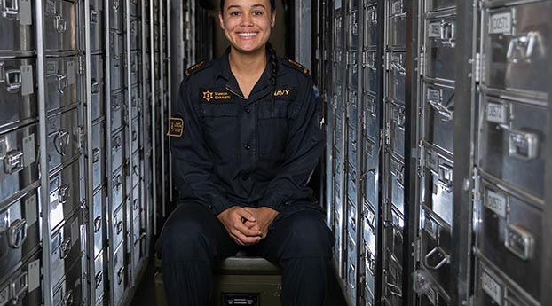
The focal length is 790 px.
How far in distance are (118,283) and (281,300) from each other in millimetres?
1773

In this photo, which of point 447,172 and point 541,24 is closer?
point 541,24

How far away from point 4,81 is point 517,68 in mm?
1587

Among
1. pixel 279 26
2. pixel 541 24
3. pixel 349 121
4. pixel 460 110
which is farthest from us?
pixel 279 26

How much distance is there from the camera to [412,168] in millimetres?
3159

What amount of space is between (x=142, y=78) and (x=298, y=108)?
2.45m

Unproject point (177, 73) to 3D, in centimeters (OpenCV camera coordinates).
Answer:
(-112, -90, 893)

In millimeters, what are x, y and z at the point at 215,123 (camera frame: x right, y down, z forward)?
(-274, -132, 3562)

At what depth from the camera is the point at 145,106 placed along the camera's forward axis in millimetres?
5860

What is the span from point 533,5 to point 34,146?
1.82 meters

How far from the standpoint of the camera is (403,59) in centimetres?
339

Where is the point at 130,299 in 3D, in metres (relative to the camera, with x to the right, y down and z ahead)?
(-0.93, 0.94, 5.06)

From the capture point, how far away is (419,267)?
320cm

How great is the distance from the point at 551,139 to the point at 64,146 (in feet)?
7.17

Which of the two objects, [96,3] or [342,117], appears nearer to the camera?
[96,3]

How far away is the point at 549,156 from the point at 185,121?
201 centimetres

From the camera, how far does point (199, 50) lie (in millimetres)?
12331

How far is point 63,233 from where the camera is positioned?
11.0 feet

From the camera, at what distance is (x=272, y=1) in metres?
3.68

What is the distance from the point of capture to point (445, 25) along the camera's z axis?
2734mm

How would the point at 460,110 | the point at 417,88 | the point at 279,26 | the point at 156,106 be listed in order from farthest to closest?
the point at 279,26 > the point at 156,106 > the point at 417,88 > the point at 460,110

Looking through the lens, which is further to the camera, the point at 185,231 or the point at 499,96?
the point at 185,231

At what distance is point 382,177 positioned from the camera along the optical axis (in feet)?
12.7
